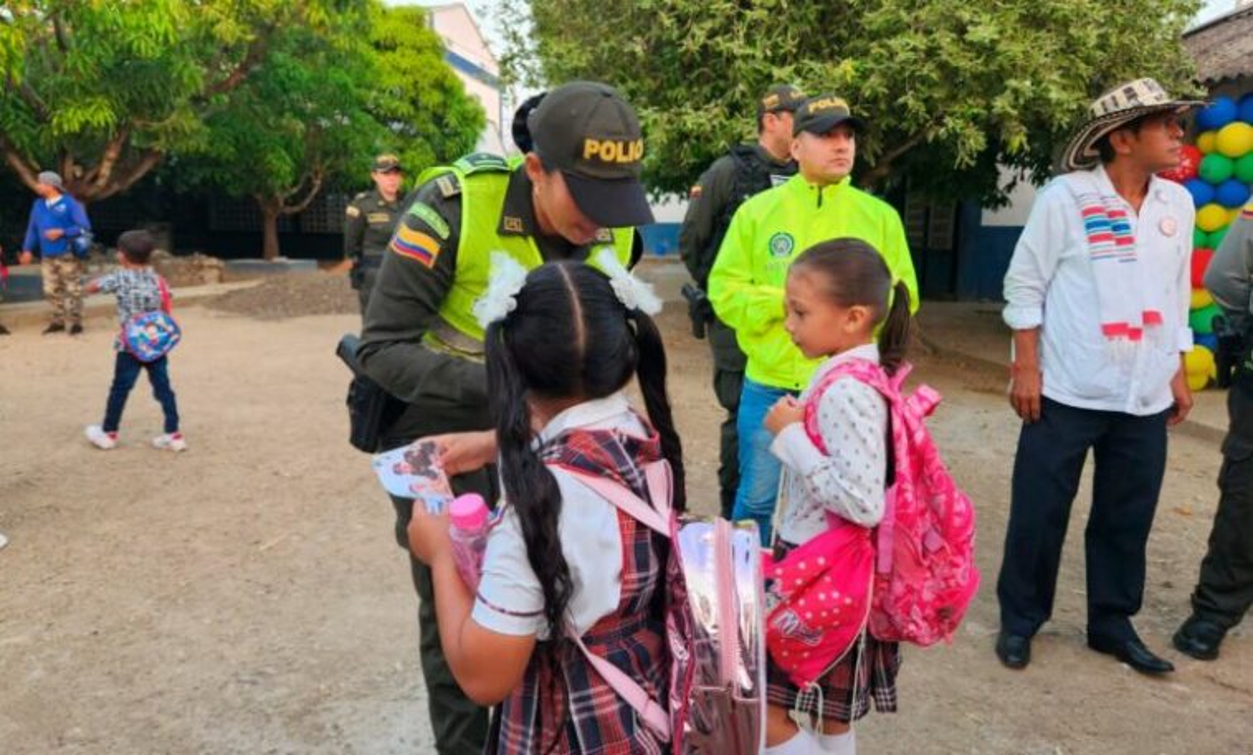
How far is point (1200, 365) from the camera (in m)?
7.77
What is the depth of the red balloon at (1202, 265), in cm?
789.8
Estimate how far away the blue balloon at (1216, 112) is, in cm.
793.8
